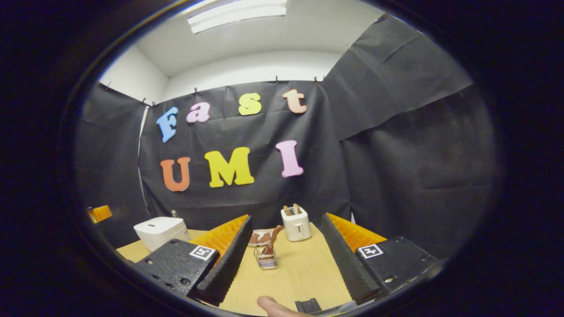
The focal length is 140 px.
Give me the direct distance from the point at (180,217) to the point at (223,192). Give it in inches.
15.7 in.
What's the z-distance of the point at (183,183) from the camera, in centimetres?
72.8 cm.
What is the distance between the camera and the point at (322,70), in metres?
1.052 m.
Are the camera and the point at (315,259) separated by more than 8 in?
Yes.
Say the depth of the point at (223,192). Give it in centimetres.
76.9 cm.
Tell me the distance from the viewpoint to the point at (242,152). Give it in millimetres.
818 mm.
